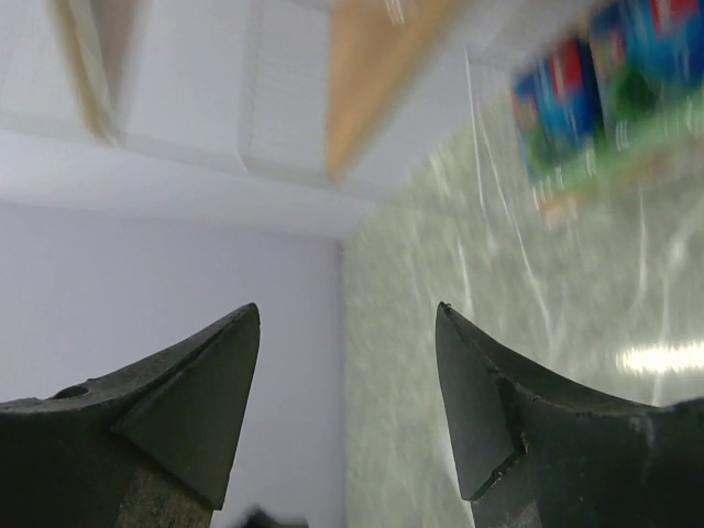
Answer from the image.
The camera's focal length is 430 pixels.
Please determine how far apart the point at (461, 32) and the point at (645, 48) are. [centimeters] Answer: Straight-line distance, the point at (461, 32) to the point at (645, 48): 22.2 cm.
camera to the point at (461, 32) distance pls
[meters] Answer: The point at (461, 32) sits 0.464 m from the camera.
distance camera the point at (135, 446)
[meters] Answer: From where the picture was taken, the point at (135, 446) is about 0.070 m away.
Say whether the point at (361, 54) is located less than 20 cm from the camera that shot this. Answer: no
